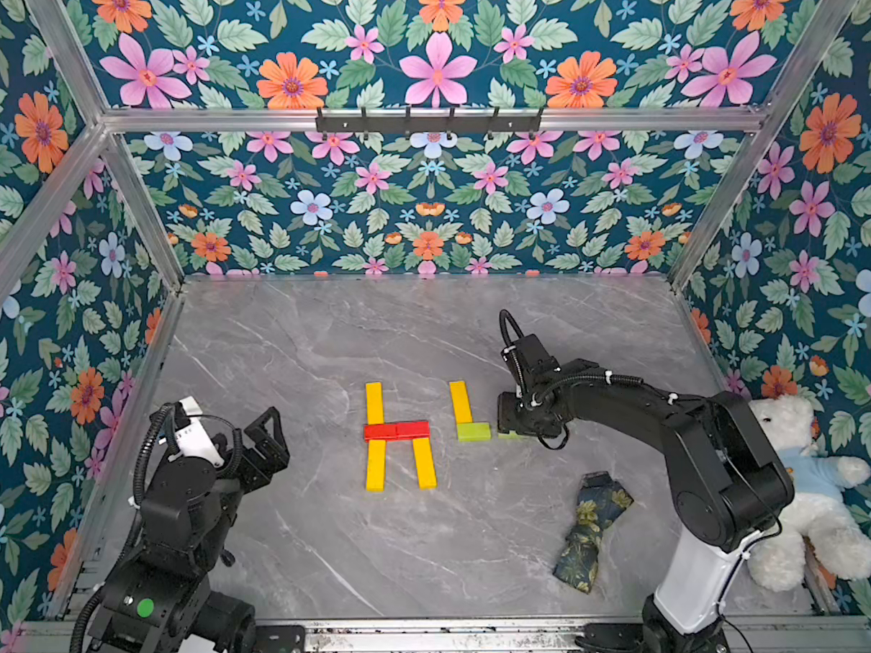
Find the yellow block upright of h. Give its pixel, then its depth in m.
(373, 392), 1.023 m
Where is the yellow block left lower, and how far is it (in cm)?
(425, 469), 91.8 cm
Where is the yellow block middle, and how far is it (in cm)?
(463, 407), 100.1 cm
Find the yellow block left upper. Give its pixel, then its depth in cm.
(376, 468), 92.5 cm
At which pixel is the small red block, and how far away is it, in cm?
(407, 429), 97.9 cm
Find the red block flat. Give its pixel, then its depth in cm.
(372, 432), 97.0 cm
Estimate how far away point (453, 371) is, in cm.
107.0
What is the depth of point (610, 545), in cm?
85.2
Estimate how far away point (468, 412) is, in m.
0.99
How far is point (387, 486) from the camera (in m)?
0.92
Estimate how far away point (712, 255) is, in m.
1.15
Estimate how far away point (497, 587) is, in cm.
81.2
